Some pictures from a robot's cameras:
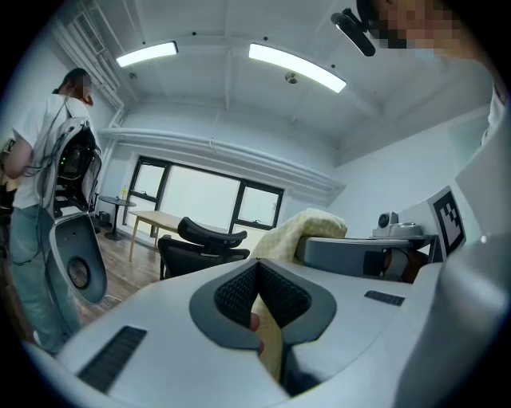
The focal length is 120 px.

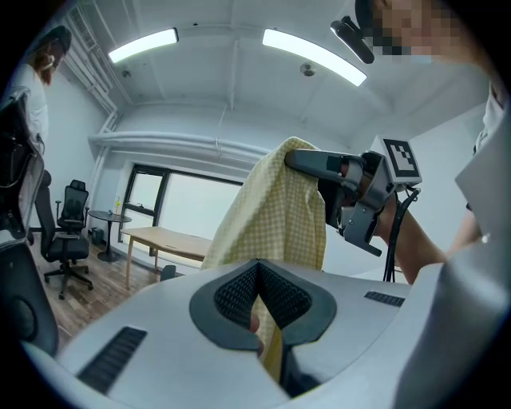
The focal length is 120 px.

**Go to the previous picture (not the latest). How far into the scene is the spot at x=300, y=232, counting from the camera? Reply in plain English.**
11 cm or so.

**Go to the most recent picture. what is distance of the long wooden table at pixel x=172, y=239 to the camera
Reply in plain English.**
That's 133 cm.

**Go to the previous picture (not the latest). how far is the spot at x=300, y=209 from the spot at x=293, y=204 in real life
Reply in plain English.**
About 20 cm apart.

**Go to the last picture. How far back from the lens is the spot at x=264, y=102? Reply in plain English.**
About 200 cm from the camera.

